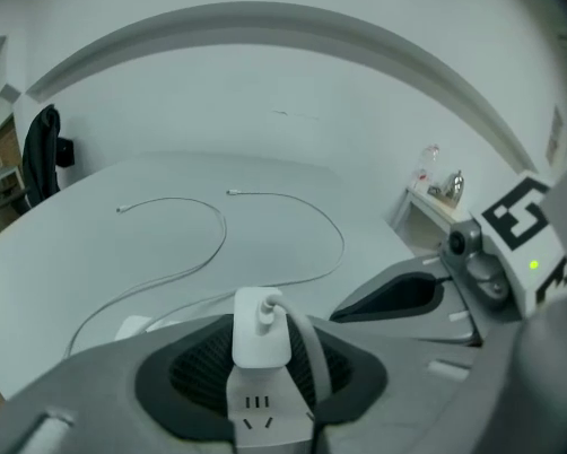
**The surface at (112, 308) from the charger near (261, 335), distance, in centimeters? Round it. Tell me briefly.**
Estimated: 17 cm.

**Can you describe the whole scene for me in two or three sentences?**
A grey gripper with dark pads is around a white power strip that has a white charger plugged into it, above a large white table. Two thin pale cables curve across the tabletop, and a black-and-white patterned marker is visible on the right. Behind the table is a plain pale wall, with a small side surface holding a few shiny items to the right and a dark chair-like object on the left.

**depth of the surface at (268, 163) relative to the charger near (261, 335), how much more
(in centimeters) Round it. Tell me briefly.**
Estimated 68 cm.

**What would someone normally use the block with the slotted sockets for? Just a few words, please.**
Plugging in electrical devices

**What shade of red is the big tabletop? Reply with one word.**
White

